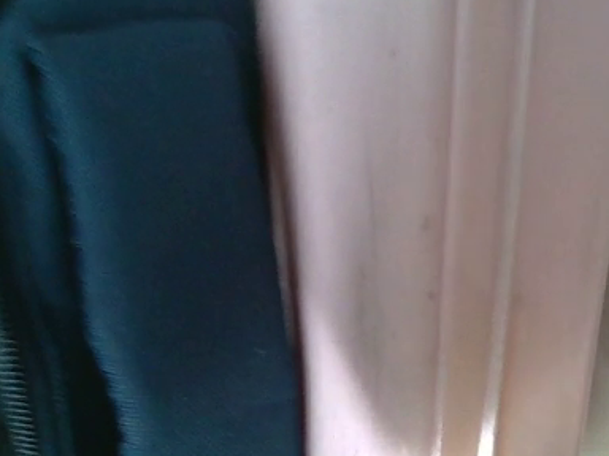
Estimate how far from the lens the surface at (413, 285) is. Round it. 8 cm
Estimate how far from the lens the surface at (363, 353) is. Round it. 10 cm
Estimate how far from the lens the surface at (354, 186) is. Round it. 9 cm
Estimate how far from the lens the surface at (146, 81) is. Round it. 13 cm
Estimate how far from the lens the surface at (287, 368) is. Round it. 14 cm
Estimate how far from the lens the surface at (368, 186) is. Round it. 9 cm
